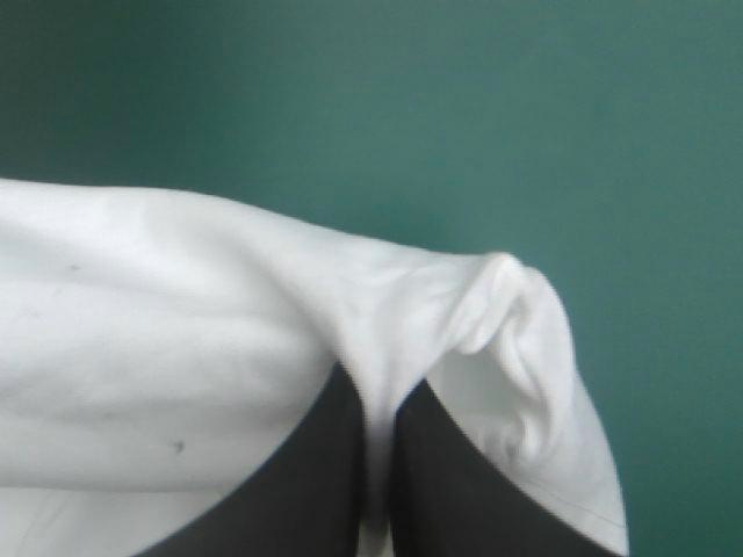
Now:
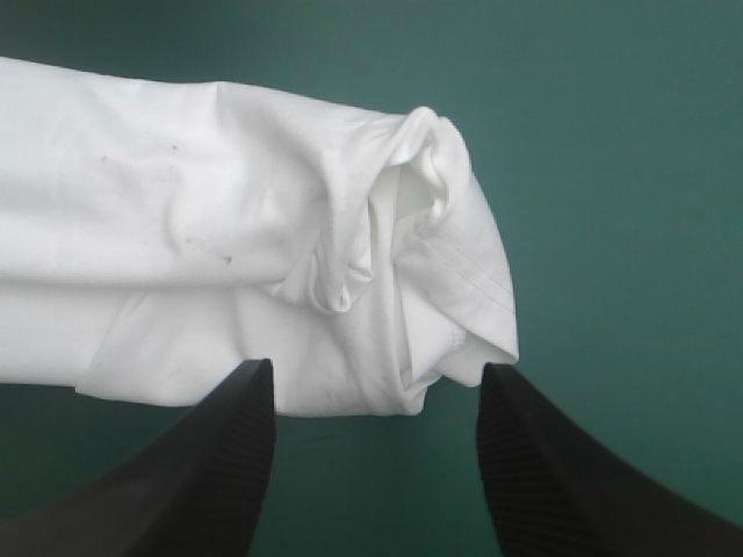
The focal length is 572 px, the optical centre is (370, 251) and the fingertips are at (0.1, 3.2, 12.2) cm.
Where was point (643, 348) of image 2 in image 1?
out of view
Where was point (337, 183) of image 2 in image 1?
[367, 378]
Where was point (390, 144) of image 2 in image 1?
[456, 319]
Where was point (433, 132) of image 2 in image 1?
[521, 299]
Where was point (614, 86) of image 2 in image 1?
out of view
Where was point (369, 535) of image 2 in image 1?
out of view
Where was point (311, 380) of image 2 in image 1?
out of view
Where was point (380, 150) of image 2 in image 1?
[438, 327]
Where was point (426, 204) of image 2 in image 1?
[500, 410]
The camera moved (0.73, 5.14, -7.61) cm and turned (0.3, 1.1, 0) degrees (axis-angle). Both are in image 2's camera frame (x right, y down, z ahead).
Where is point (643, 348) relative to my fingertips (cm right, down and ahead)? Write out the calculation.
In image 1: out of view, so can't triangulate
Depth ≈ 26.0 cm
Right of the camera = (x - centre x) · depth / focal length = (643 - 370) · 26.0 / 572 = 12.4 cm
Down from the camera = (y - centre y) · depth / focal length = (348 - 251) · 26.0 / 572 = 4.4 cm
From the fingertips = (right, down, depth) - fingertips = (12.4, 4.4, 26.0) - (0.1, 3.2, 12.2) = (12.3, 1.2, 13.8) cm
Would closing now pinch that exact spot? no
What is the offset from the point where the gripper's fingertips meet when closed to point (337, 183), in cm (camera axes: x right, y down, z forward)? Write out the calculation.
In image 1: (367, 378)
Lens distortion: small
Without the rotation = (367, 378) rotated by (-0.3, -1.1, 0) degrees = (356, 381)
Disparity in y = 381 - 183 = 198 px
Pixels from centre = 381 - 251 = 130 px
Depth = (focal length · move down - pixels from centre · move ahead) / disparity = (572 · 5.14 - 130 · (-7.61)) / 198 = (2940.08 - (-989.3)) / 198 = 3929.38 / 198 = 19.8 cm
Right of the camera = (x - centre x) · depth / focal length = (337 - 370) · 19.8 / 572 = -1.1 cm
Down from the camera = (y - centre y) · depth / focal length = (183 - 251) · 19.8 / 572 = -2.4 cm
From the fingertips = (right, down, depth) - fingertips = (-1.1, -2.4, 19.8) - (0.1, 3.2, 12.2) = (-1.2, -5.6, 7.6) cm
Would closing now pinch that exact spot? no
